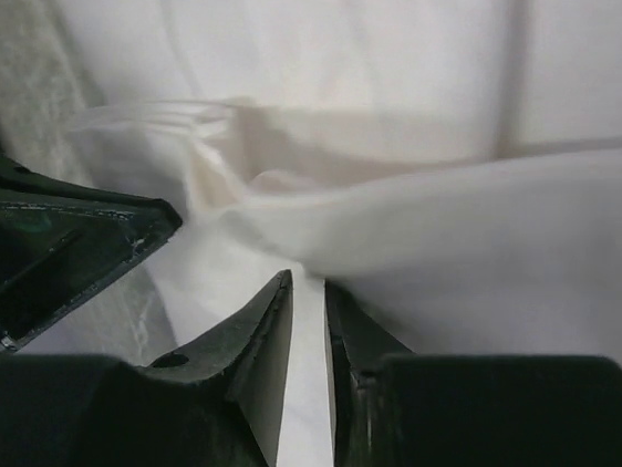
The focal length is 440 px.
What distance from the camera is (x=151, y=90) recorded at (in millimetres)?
194

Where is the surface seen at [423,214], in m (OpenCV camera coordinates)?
(0.031, -0.005, 0.119)

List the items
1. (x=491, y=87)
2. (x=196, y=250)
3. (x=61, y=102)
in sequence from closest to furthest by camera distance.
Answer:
(x=491, y=87) < (x=196, y=250) < (x=61, y=102)

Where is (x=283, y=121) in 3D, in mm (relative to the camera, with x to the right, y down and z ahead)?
(-9, -38, 148)

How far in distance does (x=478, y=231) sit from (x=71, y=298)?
165 millimetres

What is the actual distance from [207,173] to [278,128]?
41 millimetres

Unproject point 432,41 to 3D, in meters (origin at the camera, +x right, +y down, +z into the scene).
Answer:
(0.028, -0.045, 0.100)

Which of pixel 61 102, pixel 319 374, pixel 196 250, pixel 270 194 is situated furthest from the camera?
pixel 61 102

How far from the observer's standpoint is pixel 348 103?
125mm

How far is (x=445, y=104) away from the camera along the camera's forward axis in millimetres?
104

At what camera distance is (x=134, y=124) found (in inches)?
7.83

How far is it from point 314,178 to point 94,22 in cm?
14.0

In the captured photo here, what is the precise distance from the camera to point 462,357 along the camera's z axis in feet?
0.11

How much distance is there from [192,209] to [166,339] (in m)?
0.21

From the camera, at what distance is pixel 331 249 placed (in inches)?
5.90

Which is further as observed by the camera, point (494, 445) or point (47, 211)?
point (47, 211)

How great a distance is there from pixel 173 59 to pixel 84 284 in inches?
3.95

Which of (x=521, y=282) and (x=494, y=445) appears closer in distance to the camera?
(x=494, y=445)

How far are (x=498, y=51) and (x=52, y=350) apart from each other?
83.0 centimetres

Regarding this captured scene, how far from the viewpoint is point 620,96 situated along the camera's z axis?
0.08 m

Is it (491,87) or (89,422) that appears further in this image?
(491,87)

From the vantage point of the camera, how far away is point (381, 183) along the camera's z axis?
12.4 cm

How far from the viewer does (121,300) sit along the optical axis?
41.2 centimetres
